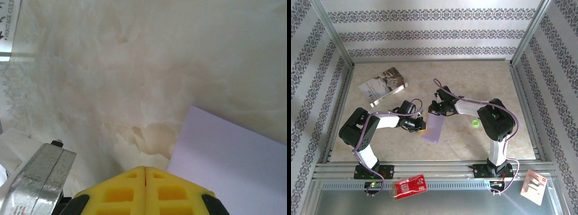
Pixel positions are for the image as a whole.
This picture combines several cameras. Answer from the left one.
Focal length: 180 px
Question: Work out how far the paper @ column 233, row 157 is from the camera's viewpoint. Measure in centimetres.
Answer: It's roughly 9.4 centimetres from the lens.

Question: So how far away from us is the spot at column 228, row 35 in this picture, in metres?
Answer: The depth is 0.085 metres.

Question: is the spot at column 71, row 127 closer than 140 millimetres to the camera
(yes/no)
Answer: No

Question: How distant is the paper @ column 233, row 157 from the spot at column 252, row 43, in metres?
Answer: Straight line: 0.057 metres.

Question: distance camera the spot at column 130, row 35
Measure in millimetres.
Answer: It's 124 millimetres away.

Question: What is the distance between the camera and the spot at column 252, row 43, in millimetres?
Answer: About 79 millimetres.

